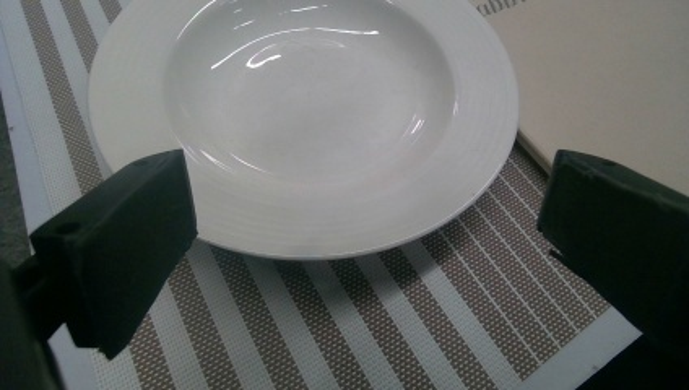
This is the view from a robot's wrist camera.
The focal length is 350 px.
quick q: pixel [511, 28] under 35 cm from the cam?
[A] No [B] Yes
B
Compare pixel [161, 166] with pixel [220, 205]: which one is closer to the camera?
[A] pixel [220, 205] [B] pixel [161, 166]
B
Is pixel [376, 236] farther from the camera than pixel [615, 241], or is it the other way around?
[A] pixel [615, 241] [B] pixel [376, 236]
B
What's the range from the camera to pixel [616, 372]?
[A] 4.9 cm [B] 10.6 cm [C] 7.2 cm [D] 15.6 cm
D
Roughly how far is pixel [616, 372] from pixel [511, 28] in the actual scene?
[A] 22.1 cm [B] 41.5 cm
A
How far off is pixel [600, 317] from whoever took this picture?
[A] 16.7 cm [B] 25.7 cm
A
